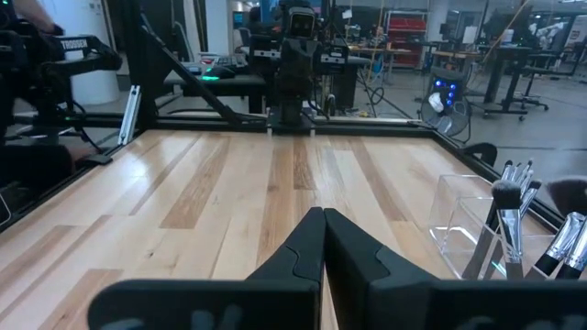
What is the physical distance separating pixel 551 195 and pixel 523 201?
0.031 meters

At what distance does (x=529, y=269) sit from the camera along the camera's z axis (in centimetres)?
24.9

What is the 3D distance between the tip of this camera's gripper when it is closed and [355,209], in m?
0.347

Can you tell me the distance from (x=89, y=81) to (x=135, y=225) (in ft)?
13.291

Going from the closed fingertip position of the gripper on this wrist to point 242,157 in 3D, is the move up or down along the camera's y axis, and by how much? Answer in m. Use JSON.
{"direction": "up", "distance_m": 0.037}

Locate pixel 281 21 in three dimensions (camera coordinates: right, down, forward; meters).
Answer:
(-0.026, -0.288, 0.590)

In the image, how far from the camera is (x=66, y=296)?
282 millimetres

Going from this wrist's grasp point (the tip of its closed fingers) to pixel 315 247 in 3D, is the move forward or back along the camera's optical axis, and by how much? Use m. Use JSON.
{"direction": "back", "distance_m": 0.036}

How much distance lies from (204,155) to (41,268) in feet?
1.086

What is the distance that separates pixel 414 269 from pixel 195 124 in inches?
29.30

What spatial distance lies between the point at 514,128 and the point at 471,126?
49.2 cm

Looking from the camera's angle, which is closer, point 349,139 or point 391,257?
point 391,257

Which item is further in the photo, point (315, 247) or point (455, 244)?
point (455, 244)

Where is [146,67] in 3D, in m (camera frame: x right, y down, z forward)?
(-0.340, -0.227, 0.679)

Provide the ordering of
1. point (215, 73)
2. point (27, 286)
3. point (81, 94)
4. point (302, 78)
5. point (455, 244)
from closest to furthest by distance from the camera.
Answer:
point (27, 286)
point (455, 244)
point (302, 78)
point (215, 73)
point (81, 94)

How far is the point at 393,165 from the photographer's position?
59.4cm

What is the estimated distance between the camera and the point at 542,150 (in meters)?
2.968

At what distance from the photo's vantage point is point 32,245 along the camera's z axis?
34.3cm

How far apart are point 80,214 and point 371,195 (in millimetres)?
424

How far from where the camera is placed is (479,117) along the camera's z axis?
12.925 feet

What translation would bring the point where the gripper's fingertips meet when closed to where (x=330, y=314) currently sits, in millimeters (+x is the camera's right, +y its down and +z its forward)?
(23, 120, 167)

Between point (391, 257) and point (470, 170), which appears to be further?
point (470, 170)

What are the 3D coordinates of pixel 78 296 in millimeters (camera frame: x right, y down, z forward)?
(-207, 125, 282)

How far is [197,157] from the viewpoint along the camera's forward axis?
0.595m

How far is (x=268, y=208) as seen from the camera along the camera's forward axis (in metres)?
0.437

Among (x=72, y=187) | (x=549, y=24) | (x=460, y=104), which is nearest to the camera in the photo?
(x=72, y=187)

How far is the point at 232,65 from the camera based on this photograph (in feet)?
3.781
